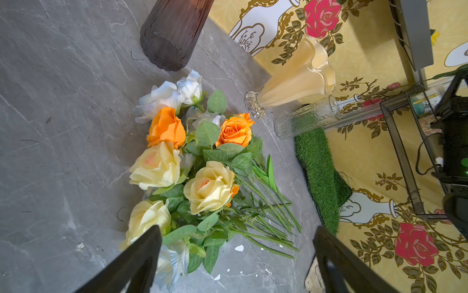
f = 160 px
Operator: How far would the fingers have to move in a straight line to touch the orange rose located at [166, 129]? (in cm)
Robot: 20.4 cm
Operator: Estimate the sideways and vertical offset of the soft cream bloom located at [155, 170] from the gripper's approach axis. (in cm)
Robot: left 10.8 cm, then down 4.3 cm
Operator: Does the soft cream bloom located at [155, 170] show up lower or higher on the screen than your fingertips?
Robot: higher
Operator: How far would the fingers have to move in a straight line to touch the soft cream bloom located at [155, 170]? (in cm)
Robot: 16.7 cm
